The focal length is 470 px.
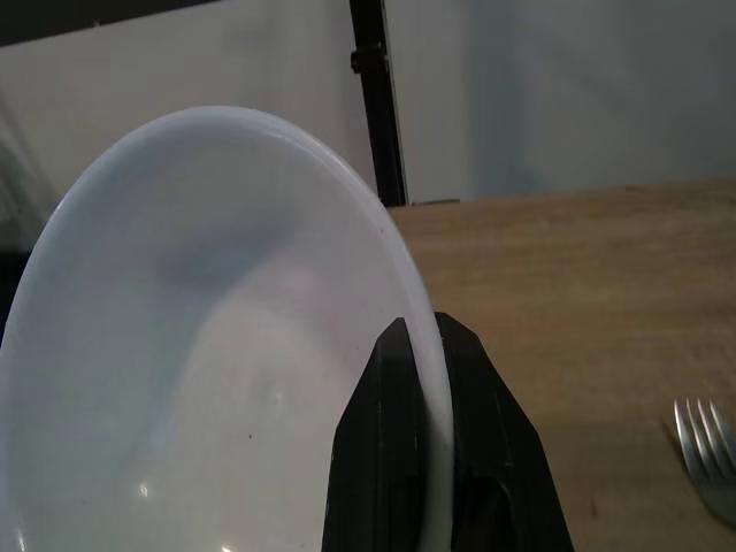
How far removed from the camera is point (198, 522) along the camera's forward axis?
0.13 meters

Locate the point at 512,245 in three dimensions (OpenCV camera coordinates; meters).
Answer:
(0.123, -0.020, 0.411)

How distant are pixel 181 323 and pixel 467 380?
0.10m

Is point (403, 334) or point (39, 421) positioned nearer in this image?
point (403, 334)

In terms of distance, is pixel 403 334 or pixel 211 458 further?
pixel 211 458

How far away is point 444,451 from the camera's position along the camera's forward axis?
70 millimetres

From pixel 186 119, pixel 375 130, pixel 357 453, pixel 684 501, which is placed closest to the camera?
pixel 357 453

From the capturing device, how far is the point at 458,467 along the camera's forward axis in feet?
0.22

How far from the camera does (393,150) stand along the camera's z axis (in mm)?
840

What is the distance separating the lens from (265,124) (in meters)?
0.10

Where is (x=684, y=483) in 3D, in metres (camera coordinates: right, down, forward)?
(0.137, 0.094, 0.205)

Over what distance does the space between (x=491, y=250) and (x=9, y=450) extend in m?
0.35

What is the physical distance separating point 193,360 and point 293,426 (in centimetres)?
3.9

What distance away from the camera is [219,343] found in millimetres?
138

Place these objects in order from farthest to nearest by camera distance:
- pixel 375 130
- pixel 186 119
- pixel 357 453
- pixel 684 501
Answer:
pixel 375 130
pixel 684 501
pixel 186 119
pixel 357 453

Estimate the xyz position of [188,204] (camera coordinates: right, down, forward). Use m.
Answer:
(-0.050, -0.017, 0.126)

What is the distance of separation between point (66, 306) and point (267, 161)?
7.6 centimetres

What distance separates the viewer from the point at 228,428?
13.3 centimetres

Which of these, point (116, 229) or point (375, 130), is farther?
point (375, 130)

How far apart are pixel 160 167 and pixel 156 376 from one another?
63mm

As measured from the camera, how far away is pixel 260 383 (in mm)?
132

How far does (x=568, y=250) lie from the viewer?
1.294ft

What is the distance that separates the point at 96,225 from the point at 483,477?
0.383ft
